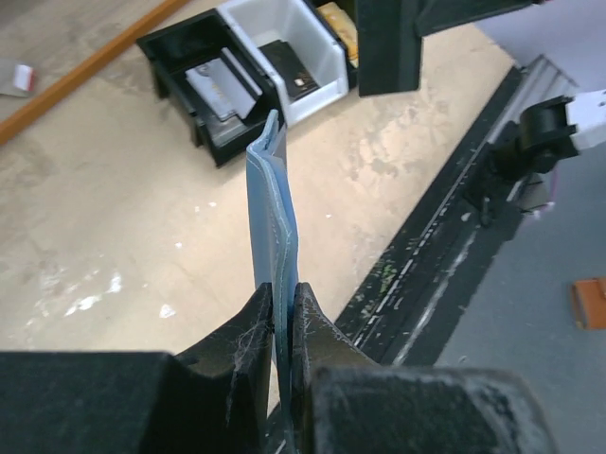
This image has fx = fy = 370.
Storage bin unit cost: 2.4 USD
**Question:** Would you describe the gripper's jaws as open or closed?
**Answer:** The gripper's jaws are closed, with only a thin item between them.

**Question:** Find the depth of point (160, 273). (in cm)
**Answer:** 46.5 centimeters.

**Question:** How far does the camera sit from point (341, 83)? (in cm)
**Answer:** 55.8 centimeters.

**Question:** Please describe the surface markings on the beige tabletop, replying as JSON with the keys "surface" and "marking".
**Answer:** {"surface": "beige tabletop", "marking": "scattered pale spots and smudges"}

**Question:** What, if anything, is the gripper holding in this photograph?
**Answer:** The gripper is holding a thin, light blue object that is seen nearly edge-on.

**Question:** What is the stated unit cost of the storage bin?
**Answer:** The stated unit cost of the storage bin is 2.4 USD.

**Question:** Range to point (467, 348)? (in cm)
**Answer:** 53.3 centimeters.

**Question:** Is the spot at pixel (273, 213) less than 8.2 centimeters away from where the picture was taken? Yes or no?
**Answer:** No.

